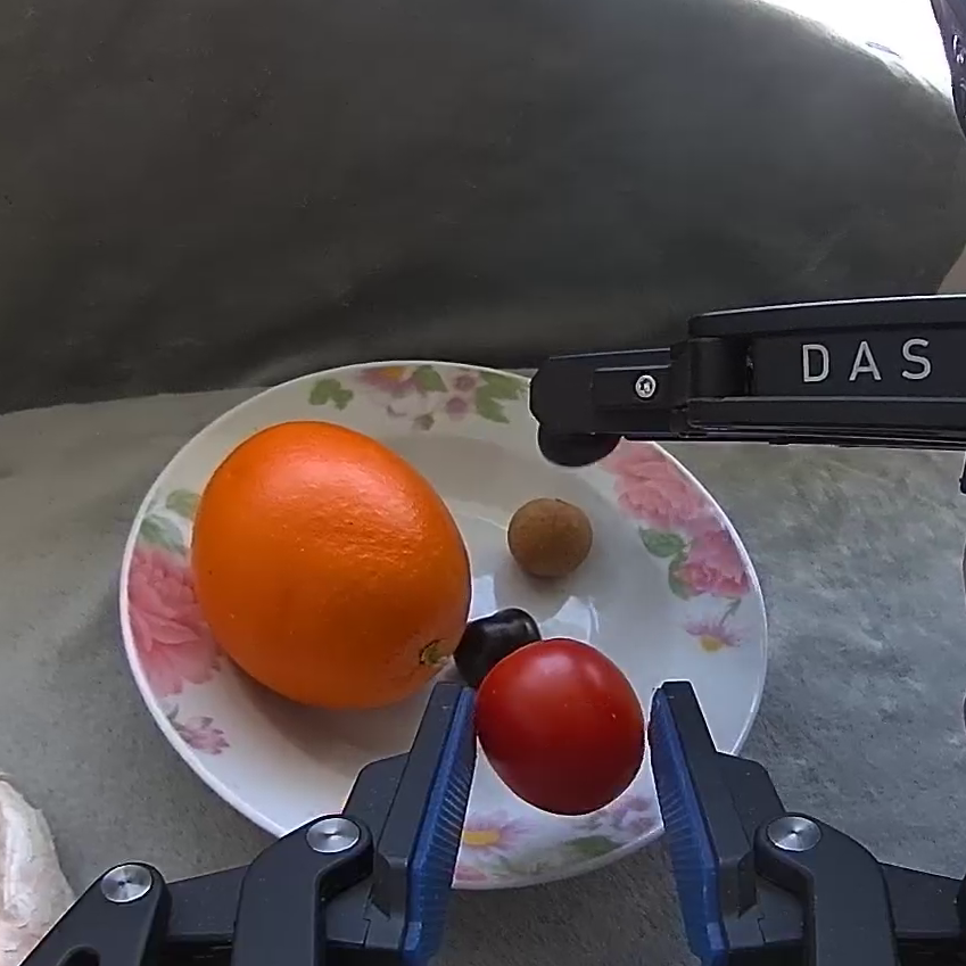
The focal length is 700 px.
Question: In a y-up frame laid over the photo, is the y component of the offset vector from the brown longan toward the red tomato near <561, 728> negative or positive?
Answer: negative

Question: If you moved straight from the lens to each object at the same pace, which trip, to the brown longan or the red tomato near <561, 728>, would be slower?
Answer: the brown longan

